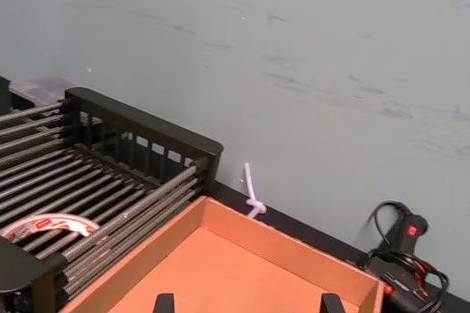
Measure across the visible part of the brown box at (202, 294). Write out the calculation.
True span ≈ 26.1 cm
Edge pixels: (81, 294), (382, 294)
Apparent span = 382 - 81 = 301 px
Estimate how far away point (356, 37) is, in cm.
37.3
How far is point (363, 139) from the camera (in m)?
0.41
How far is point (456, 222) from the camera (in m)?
0.40
